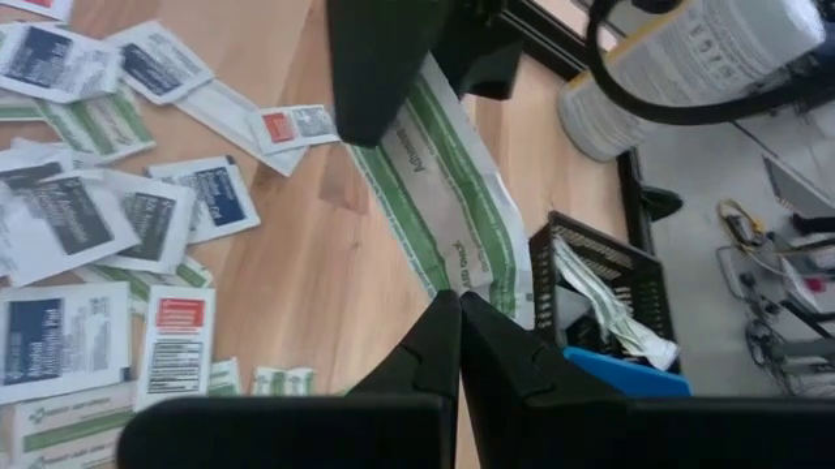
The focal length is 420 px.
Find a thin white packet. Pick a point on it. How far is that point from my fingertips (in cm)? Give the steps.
Where the fingertips would meet: at (458, 307), depth ≈ 10.9 cm
Thin white packet: at (65, 336), depth ≈ 19.6 cm
Ahead = object depth − fingertip depth = 19.6 − 10.9 = 8.7 cm
Right of the fingertips ≈ -17.5 cm
Down from the fingertips ≈ 2.9 cm
Straight-line distance = √(ahead² + right² + down²) = √(8.7² + (-17.5)² + 2.9²) = 19.8 cm
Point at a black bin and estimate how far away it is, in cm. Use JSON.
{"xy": [630, 271], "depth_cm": 41.0}
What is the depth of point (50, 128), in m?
0.220
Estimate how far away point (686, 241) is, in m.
2.532
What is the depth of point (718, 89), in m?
0.393
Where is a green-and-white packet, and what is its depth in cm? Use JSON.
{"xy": [431, 171], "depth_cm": 11.7}
